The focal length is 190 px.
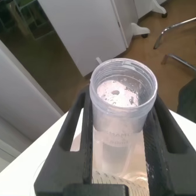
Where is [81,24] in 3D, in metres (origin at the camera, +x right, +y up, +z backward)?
(-0.104, 0.465, -1.202)

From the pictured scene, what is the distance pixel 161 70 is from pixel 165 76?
5.8cm

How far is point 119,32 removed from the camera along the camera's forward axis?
53.05 inches

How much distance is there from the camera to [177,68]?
120.5cm

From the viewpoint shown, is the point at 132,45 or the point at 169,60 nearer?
the point at 169,60

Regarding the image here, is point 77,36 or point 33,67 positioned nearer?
point 77,36

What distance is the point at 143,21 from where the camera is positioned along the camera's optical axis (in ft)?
5.484

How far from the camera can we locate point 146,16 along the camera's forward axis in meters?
1.709

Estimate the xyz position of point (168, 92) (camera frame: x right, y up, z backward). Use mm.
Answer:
(421, 33, -1115)

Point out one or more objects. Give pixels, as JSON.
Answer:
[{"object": "clear test tube", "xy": [121, 105]}]

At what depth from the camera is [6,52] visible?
0.729 metres

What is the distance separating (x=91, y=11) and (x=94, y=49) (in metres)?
0.253

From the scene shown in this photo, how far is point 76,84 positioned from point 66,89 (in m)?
0.090

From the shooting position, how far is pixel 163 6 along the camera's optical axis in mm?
1713

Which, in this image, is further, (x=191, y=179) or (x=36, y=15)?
(x=36, y=15)

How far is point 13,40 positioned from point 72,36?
1787mm

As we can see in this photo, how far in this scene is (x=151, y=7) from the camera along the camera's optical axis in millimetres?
1649

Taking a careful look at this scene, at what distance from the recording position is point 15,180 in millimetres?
246
